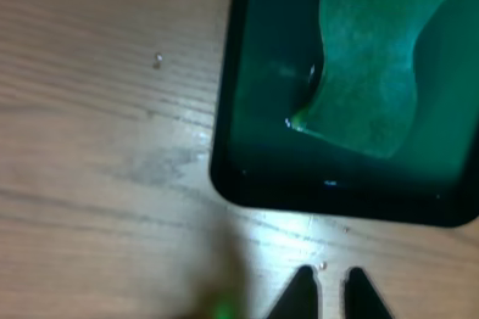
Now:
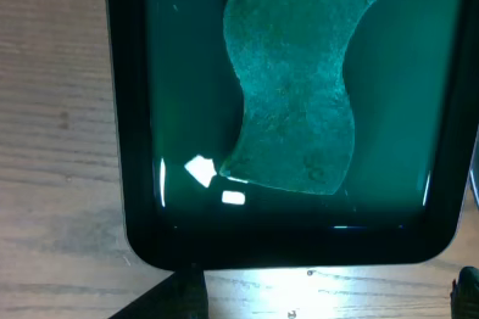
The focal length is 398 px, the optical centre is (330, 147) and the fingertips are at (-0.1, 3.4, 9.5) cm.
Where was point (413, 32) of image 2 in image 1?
[477, 23]
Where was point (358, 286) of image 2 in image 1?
[386, 248]
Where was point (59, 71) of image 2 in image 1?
[160, 15]
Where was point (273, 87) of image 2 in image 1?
[354, 55]
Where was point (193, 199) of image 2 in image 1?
[260, 146]
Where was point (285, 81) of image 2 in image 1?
[367, 50]
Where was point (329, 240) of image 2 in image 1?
[374, 200]
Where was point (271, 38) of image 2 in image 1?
[362, 11]
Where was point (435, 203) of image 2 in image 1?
[471, 180]
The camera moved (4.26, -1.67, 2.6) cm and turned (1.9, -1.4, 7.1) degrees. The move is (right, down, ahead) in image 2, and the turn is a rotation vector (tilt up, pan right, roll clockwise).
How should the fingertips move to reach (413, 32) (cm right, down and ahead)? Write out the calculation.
Same point in image 1: (477, 23)
Lens distortion: small
Corrected for the turn = (477, 23) rotated by (-1.9, 1.4, -7.1) degrees = (471, 19)
Shift in x = 471 - 413 = 58 px
Pixels from centre = 471 - 330 = 141 px
Depth = (focal length * move right - pixels from centre * move ahead) / shift = (398 * 4.26 - 141 * 2.6) / 58 = (1695.48 - 366.6) / 58 = 1328.88 / 58 = 22.9 cm
Right of the camera = (x - centre x) * depth / focal length = (413 - 330) * 22.9 / 398 = 4.8 cm
Down from the camera = (y - centre y) * depth / focal length = (32 - 147) * 22.9 / 398 = -6.6 cm
Offset = (right, down, depth) - fingertips = (4.8, -6.6, 22.9) - (-0.1, 3.4, 9.5) = (4.9, -10.0, 13.4) cm
Is that point where the fingertips would close? no
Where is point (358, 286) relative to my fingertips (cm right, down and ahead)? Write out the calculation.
Same point in image 1: (386, 248)
Lens distortion: small
Corrected for the turn = (386, 248) rotated by (-1.9, 1.4, -7.1) degrees = (410, 254)
Shift in x = 410 - 358 = 52 px
Pixels from centre = 410 - 330 = 80 px
Depth = (focal length * move right - pixels from centre * move ahead) / shift = (398 * 4.26 - 80 * 2.6) / 52 = (1695.48 - 208) / 52 = 1487.48 / 52 = 28.6 cm
Right of the camera = (x - centre x) * depth / focal length = (358 - 330) * 28.6 / 398 = 2.0 cm
Down from the camera = (y - centre y) * depth / focal length = (286 - 147) * 28.6 / 398 = 10.0 cm
Offset = (right, down, depth) - fingertips = (2.0, 10.0, 28.6) - (-0.1, 3.4, 9.5) = (2.1, 6.6, 19.1) cm
Is that point where the fingertips would close? no
